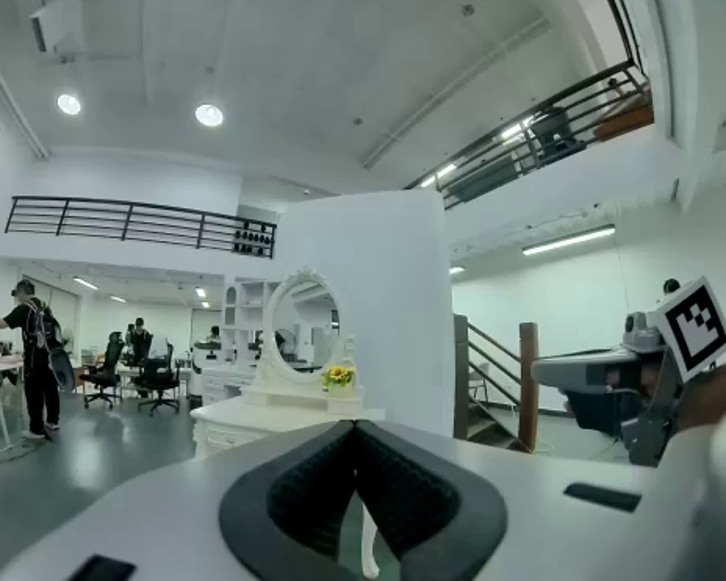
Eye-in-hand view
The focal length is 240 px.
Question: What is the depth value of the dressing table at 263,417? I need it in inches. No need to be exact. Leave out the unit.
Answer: 41

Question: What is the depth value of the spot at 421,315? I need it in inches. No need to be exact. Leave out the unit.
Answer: 51

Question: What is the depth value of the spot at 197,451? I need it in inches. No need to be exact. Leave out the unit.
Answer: 37

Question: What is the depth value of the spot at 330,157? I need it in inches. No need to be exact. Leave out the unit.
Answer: 210

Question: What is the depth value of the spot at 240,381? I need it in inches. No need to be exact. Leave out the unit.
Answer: 91

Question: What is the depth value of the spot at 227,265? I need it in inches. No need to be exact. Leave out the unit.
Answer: 167

